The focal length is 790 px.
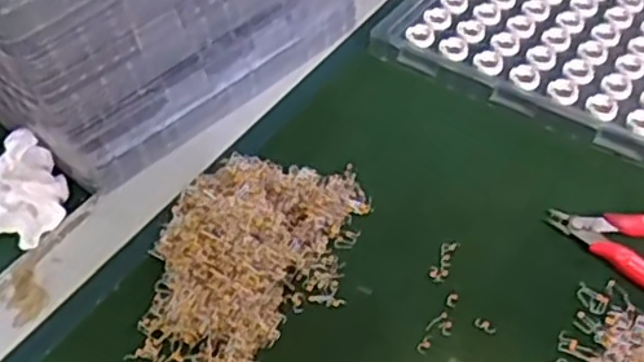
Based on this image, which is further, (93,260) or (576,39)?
(576,39)

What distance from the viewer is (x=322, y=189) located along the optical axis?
1.690 feet

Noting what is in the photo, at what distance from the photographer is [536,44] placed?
2.030 feet

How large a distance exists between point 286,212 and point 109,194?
127mm

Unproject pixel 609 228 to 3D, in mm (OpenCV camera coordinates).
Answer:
(185, 30, 493)

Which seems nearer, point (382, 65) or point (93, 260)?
point (93, 260)

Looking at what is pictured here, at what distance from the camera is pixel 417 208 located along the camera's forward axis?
515 millimetres

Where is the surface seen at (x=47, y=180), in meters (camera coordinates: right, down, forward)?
(-0.181, -0.001, 0.544)

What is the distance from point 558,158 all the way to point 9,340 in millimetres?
363

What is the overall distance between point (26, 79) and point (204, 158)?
5.56 inches

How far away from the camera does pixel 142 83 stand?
53.3cm

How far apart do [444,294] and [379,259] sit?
4.8 cm

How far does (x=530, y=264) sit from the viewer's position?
19.20 inches

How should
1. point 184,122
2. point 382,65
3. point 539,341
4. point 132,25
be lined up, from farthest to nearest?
point 382,65
point 184,122
point 132,25
point 539,341

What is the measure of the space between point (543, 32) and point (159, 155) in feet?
1.03

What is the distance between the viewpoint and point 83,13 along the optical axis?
1.552 ft

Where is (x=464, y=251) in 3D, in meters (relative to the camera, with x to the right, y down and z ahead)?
(0.090, 0.044, 0.489)

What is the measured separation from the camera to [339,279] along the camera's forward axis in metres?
0.48

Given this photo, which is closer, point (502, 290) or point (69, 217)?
point (502, 290)

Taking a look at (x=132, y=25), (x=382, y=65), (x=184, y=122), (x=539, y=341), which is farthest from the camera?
(x=382, y=65)

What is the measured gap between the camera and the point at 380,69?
630 mm

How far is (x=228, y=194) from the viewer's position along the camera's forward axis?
1.573 ft

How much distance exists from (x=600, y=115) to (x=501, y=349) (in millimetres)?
210
